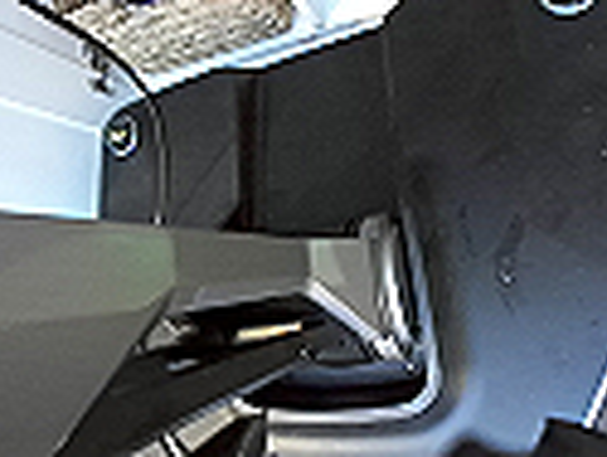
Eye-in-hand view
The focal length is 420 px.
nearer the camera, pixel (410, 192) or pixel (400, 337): pixel (400, 337)
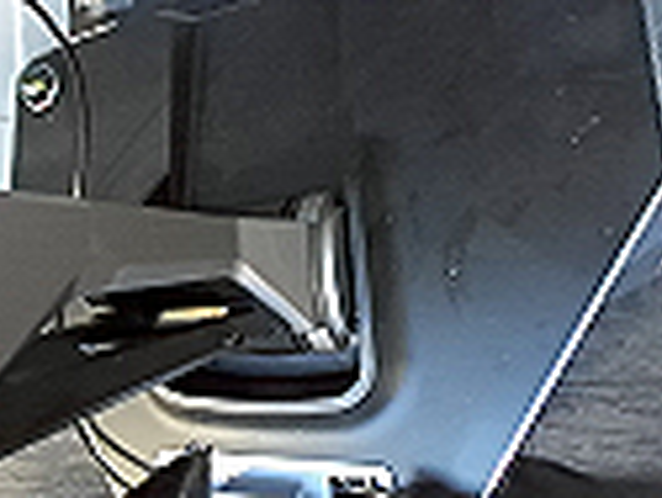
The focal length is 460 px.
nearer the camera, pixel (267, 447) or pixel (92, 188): pixel (267, 447)
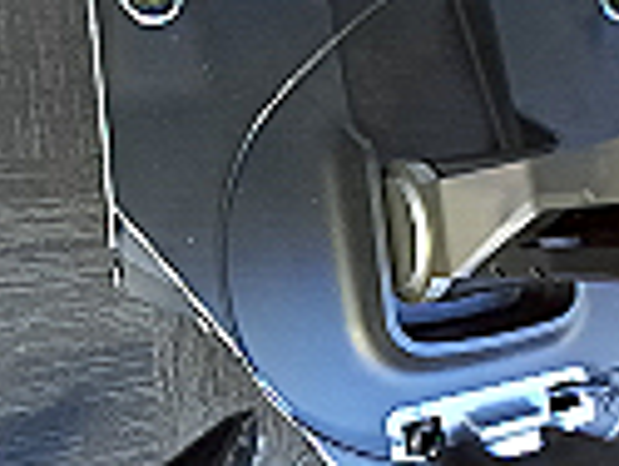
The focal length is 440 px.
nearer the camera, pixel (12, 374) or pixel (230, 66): pixel (230, 66)
